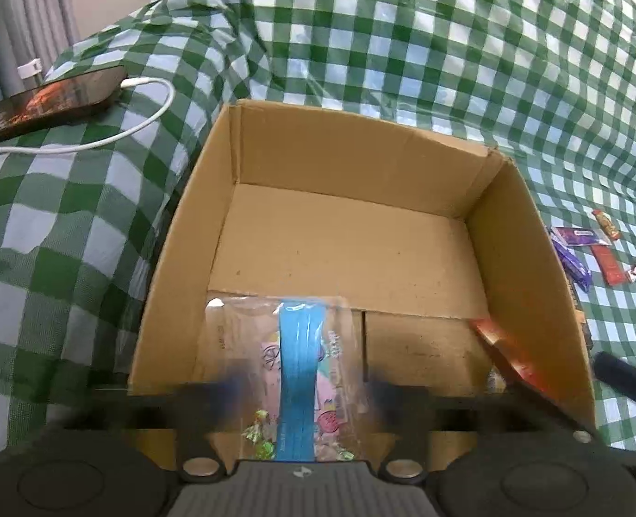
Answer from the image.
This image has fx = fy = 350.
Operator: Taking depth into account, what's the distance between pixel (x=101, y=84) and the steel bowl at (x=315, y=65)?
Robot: I can't find the steel bowl in this picture.
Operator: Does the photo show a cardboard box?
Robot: Yes.
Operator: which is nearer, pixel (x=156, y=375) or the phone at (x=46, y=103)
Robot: Should be pixel (x=156, y=375).
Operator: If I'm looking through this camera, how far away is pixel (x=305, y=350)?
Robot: Pixel (x=305, y=350) sits about 24.3 centimetres away.
